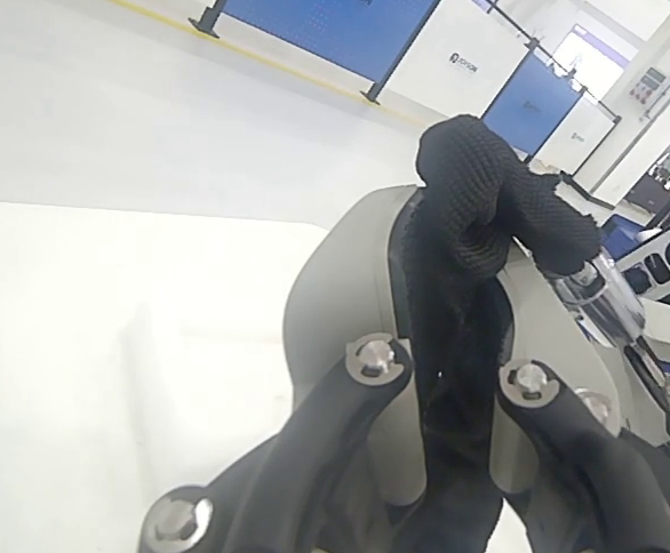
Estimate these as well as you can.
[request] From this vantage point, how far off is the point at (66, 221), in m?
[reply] 0.563 m
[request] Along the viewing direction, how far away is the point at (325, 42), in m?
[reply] 3.821 m
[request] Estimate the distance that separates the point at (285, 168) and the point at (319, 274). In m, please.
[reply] 2.583 m
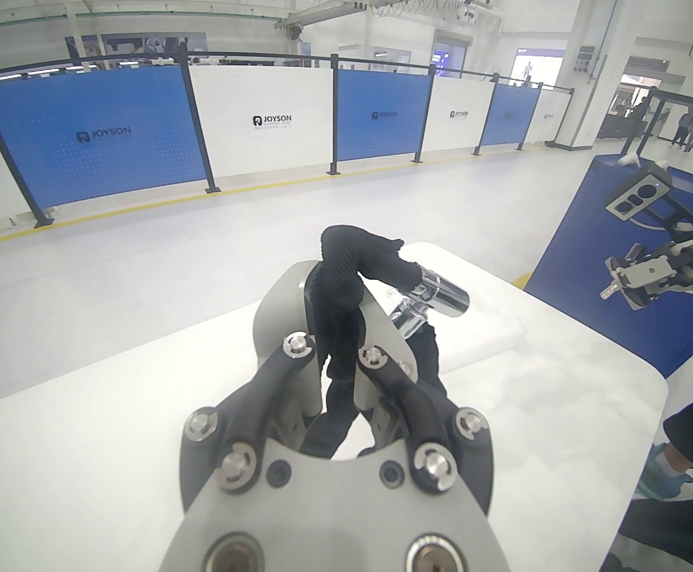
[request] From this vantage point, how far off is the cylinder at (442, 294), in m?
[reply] 0.145 m
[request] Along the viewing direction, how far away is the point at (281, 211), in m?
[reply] 2.540 m
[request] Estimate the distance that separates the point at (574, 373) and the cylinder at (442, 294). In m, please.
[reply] 0.469 m
